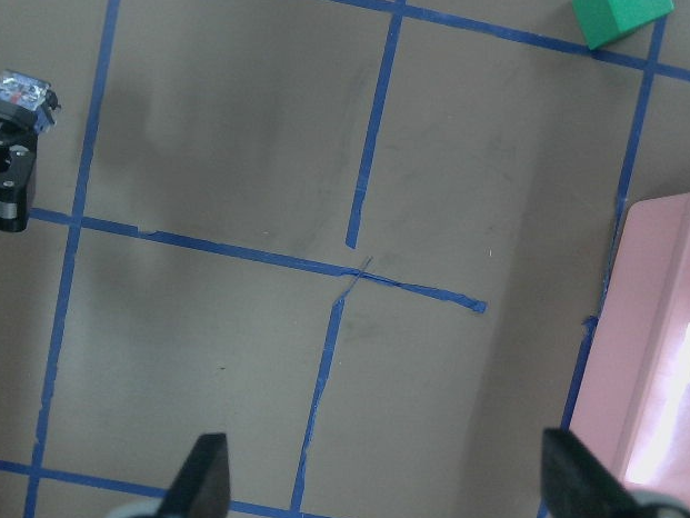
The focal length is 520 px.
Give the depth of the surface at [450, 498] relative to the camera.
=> Roughly 48.9 centimetres
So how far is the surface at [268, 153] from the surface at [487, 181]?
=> Roughly 19.8 centimetres
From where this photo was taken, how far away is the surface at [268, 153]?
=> Roughly 45.7 centimetres
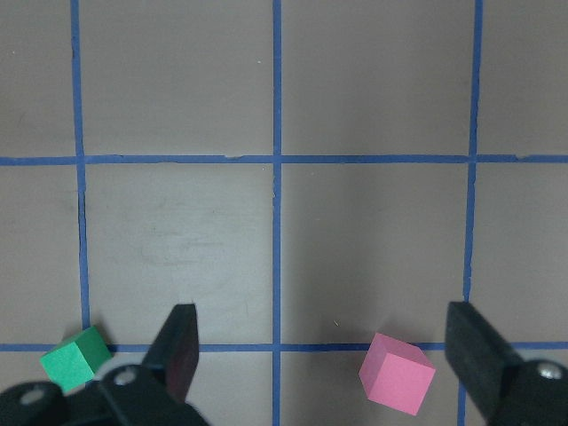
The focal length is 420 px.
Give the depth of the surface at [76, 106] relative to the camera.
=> Roughly 49.6 centimetres
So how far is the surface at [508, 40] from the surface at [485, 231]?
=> Roughly 23.1 centimetres
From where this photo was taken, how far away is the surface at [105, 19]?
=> Roughly 48.7 centimetres
